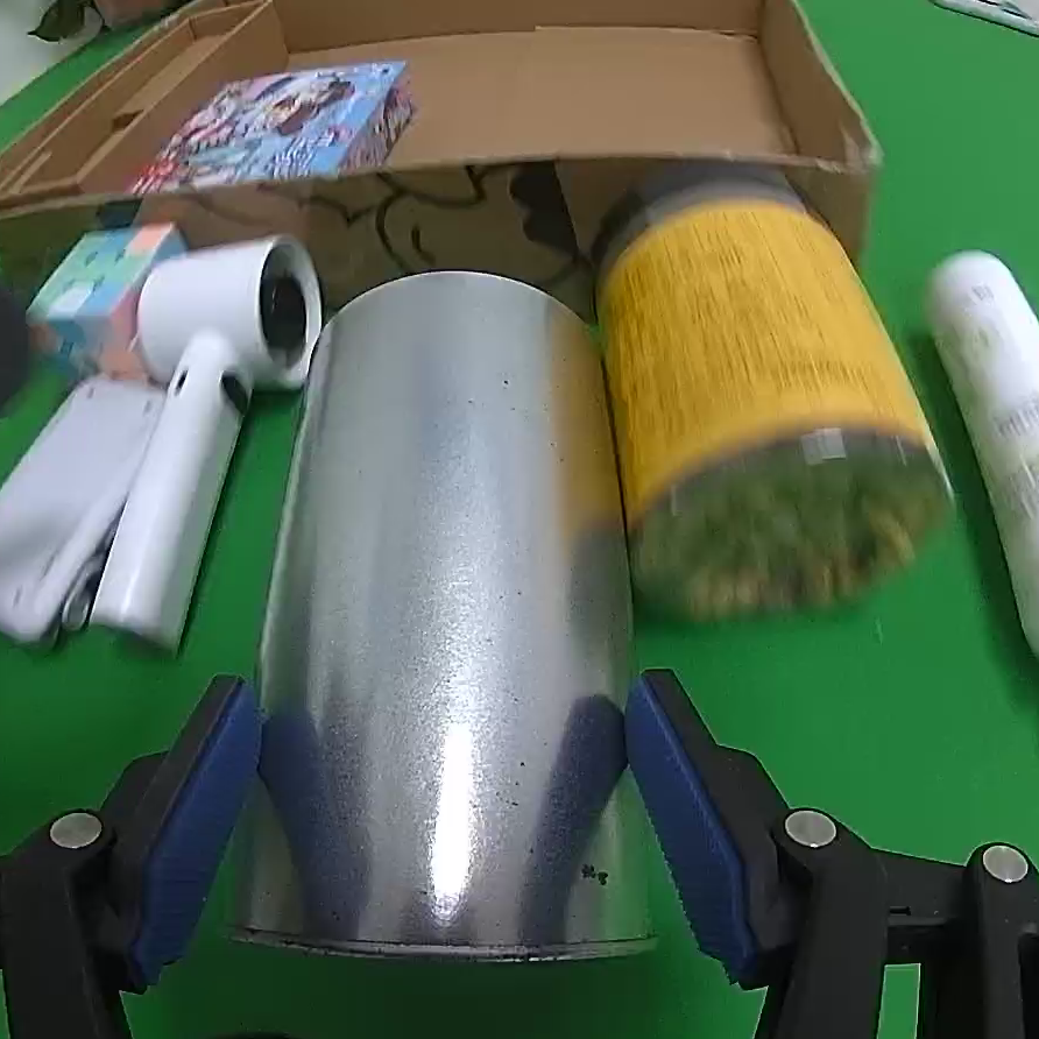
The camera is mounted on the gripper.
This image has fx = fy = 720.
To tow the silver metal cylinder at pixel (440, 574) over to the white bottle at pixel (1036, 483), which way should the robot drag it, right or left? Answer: right
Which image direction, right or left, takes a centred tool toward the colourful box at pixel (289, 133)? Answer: left
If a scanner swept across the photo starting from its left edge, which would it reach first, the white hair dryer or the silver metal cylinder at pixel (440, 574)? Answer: the white hair dryer
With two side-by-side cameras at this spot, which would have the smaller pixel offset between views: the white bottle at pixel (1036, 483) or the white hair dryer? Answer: the white hair dryer
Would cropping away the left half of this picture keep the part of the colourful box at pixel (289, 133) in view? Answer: no
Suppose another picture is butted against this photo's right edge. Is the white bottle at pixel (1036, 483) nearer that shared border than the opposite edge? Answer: yes
